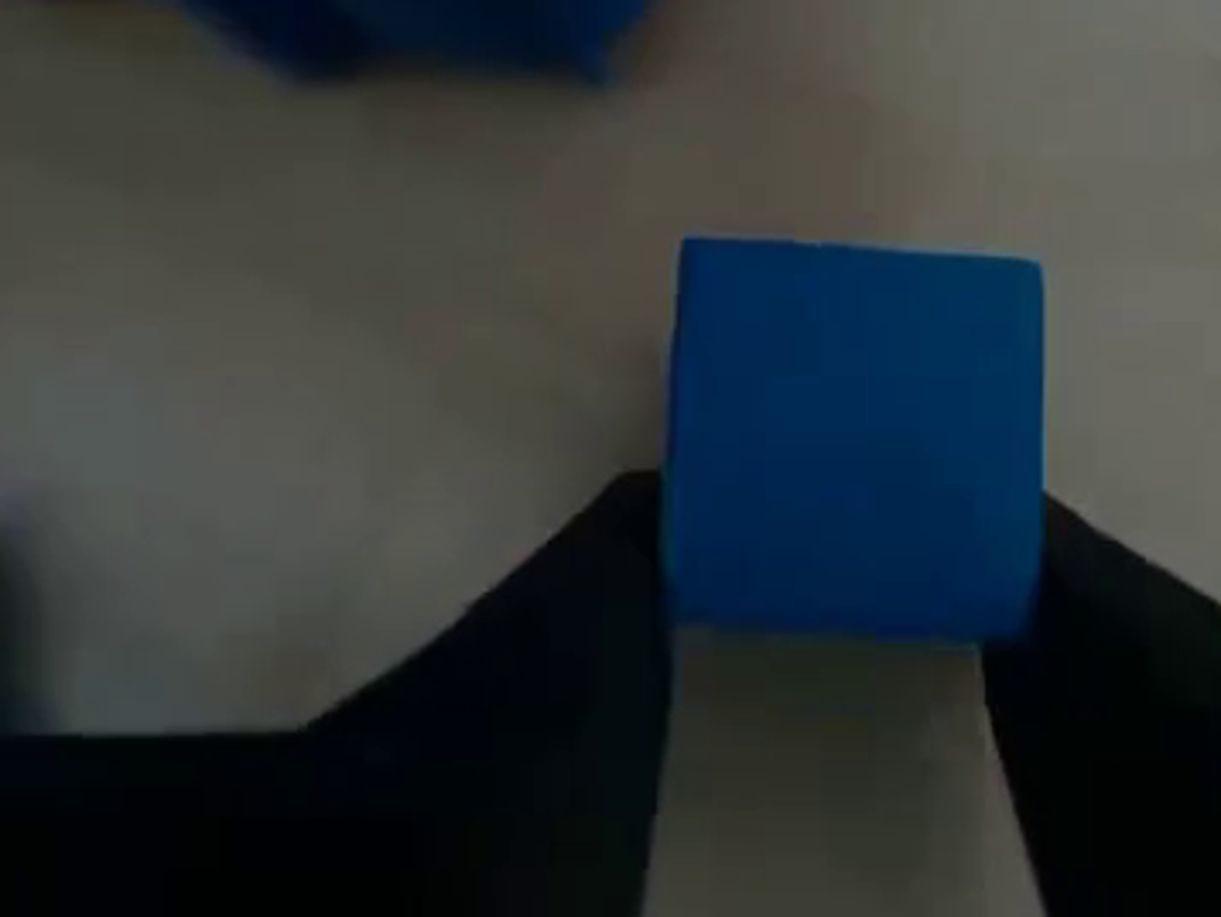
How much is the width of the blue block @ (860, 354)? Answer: 29 mm
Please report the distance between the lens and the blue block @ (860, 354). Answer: 86 mm
